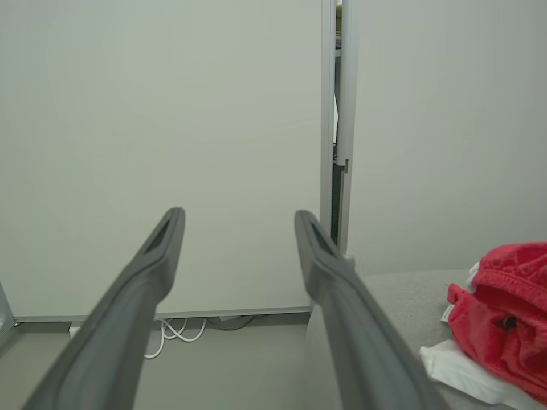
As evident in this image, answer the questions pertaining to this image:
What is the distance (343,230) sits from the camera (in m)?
0.77

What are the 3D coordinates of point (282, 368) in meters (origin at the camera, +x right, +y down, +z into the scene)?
(0.021, 0.422, 0.720)

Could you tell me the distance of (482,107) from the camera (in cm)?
68.9

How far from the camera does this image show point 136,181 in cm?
67.4

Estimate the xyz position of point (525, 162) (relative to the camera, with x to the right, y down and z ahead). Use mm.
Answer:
(628, -108, 741)

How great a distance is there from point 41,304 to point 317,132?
93.7 centimetres

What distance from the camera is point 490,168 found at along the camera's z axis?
2.426 feet

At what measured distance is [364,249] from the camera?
0.79 meters

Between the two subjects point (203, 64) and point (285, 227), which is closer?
point (203, 64)

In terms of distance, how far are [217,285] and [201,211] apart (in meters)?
0.23

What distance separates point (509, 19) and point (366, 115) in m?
0.36

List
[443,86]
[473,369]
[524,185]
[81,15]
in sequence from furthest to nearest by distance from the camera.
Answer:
[524,185], [443,86], [81,15], [473,369]

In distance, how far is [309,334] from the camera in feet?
1.61

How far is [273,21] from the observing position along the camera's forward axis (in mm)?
596

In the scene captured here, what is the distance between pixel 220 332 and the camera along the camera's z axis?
2.748 ft

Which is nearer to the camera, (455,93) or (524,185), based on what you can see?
(455,93)

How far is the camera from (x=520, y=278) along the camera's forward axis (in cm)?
25.1

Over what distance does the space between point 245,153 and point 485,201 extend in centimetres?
63.3

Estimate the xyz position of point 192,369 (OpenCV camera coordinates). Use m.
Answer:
(-0.213, 0.434, 0.708)

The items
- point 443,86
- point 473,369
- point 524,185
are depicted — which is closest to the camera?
point 473,369

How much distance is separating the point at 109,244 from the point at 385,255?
0.76 metres

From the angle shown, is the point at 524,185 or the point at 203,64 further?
the point at 524,185

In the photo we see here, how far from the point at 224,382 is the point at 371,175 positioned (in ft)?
2.08
